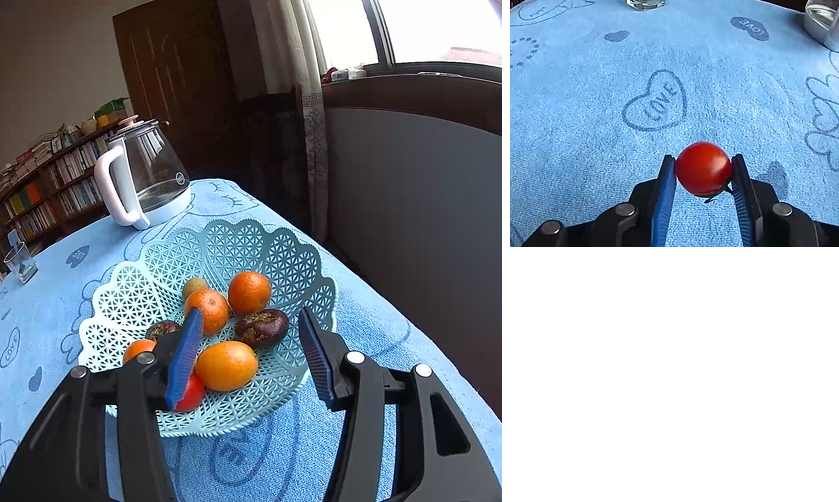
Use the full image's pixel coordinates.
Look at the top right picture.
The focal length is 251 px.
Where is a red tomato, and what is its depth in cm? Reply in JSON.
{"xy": [702, 168], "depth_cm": 10.9}
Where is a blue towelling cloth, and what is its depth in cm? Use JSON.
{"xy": [583, 114], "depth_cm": 20.3}
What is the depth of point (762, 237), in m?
0.069
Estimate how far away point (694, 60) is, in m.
0.291
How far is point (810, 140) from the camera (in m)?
0.231
